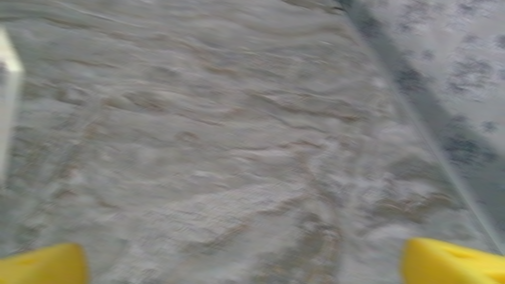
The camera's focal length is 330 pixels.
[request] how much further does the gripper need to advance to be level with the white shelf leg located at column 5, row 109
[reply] around 16.7 centimetres
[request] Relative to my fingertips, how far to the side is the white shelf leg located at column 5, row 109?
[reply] 18.5 centimetres left
